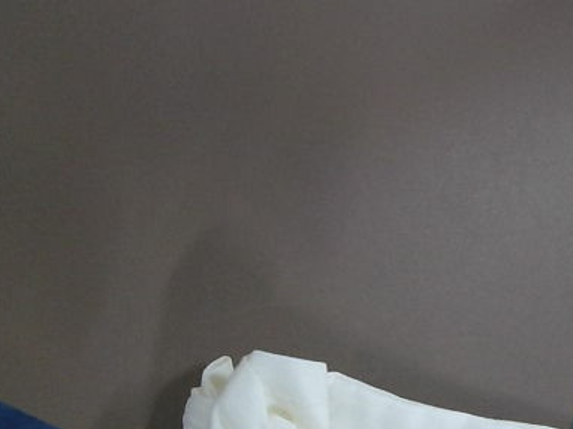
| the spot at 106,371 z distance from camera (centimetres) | 24.0 |
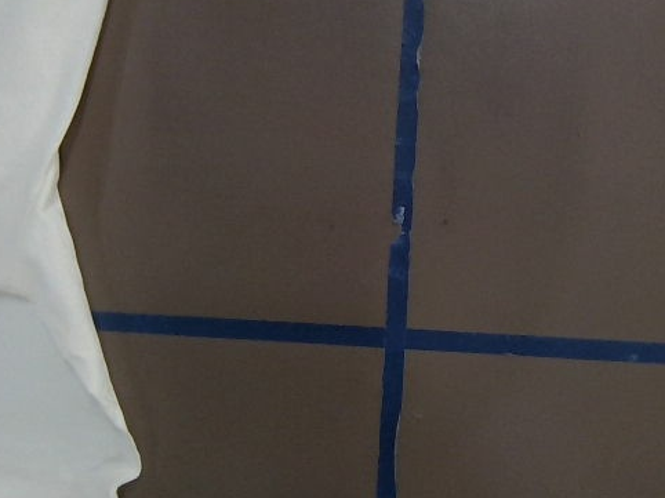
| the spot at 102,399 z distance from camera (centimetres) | 31.8 |
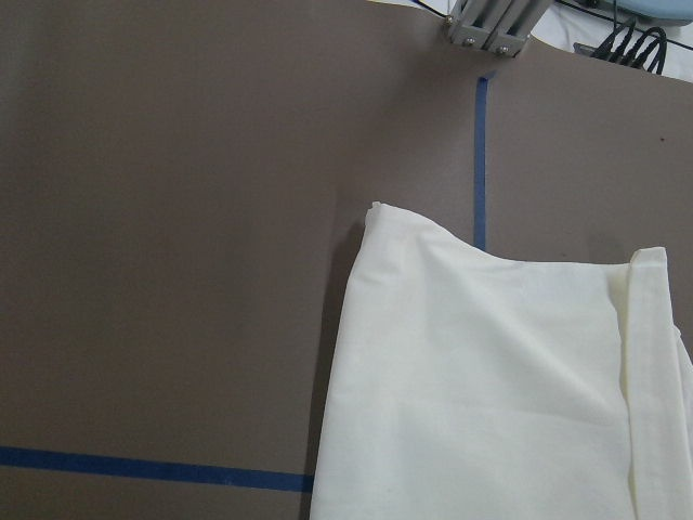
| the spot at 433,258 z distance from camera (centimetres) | 38.4 |
